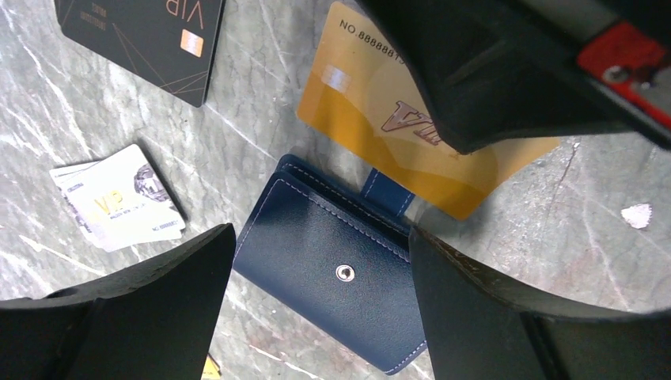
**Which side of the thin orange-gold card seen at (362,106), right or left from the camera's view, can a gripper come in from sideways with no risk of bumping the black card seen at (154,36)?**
right

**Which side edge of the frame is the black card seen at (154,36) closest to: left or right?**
left

